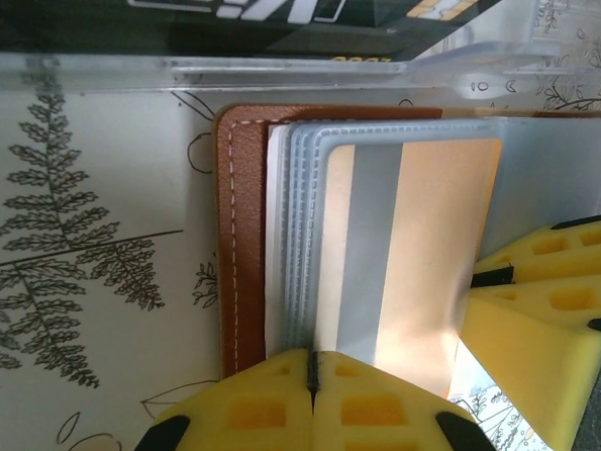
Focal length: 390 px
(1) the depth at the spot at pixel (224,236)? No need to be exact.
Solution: 3 inches
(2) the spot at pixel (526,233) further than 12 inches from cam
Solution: No
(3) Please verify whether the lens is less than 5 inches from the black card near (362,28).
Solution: Yes
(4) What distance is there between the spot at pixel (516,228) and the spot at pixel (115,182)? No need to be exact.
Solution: 5 inches
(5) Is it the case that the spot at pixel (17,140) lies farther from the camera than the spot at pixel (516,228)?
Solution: No
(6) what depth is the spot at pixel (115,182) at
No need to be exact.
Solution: 3 inches
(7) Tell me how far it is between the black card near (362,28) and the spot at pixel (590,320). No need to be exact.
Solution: 3 inches
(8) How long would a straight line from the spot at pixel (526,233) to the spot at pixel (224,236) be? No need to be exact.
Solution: 4 inches
